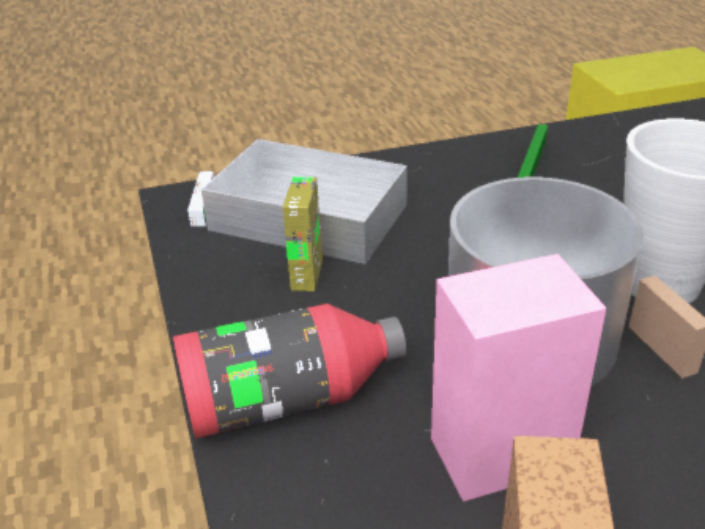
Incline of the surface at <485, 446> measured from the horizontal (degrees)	90
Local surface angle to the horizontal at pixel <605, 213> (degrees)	90
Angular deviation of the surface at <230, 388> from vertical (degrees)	30
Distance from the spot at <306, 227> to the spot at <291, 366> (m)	0.150
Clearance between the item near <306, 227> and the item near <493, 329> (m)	0.186
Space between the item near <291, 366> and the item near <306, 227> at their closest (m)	0.083
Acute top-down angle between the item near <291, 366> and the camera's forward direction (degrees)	75
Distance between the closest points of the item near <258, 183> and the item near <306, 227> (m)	0.006
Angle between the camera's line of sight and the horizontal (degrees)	35
